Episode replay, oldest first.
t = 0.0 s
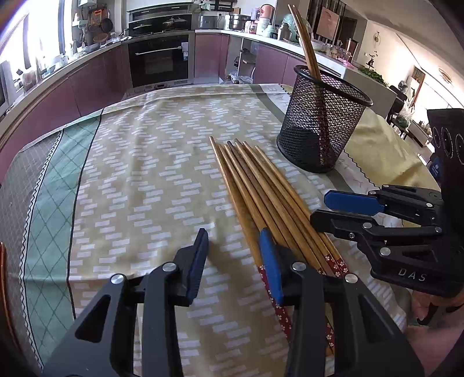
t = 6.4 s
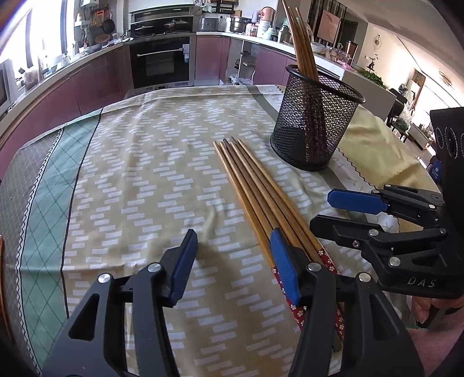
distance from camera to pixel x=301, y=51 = 148 mm
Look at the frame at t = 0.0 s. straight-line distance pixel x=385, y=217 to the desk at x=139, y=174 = 278 mm
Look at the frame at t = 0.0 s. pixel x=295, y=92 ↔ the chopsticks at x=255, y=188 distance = 105 mm
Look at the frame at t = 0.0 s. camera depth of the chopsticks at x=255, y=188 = 159 mm
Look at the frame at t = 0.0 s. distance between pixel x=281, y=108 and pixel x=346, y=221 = 229 mm
